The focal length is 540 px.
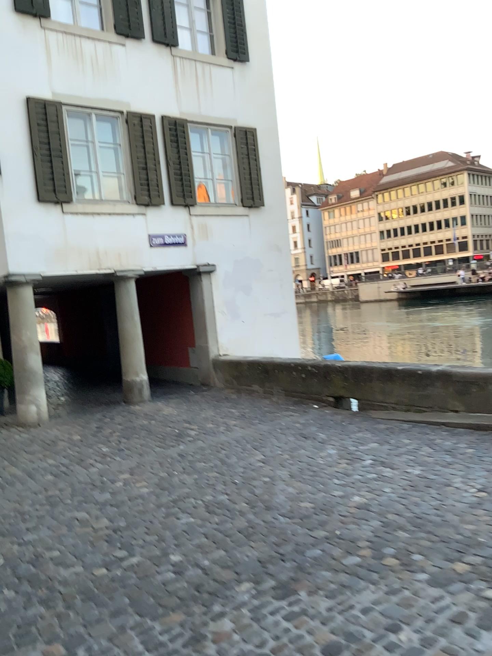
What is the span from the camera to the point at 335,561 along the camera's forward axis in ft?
10.0

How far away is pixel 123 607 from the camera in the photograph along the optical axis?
109 inches

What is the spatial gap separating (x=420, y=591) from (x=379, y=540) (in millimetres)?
602

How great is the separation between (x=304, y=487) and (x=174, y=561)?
4.64ft

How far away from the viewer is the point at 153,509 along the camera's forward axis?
4102 millimetres

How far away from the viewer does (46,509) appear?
14.1ft

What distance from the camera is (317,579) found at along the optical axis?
9.44 feet

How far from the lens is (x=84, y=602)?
9.34 ft

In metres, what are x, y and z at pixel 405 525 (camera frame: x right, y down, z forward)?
(1.02, 1.30, 3.46)

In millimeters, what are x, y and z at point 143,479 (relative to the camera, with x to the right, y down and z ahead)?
(-900, 1406, 4832)

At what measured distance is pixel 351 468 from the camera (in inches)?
183

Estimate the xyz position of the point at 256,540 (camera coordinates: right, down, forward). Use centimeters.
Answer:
(7, 138, 341)

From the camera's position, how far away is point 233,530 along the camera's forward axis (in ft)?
11.8

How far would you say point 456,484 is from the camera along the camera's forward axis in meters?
4.12
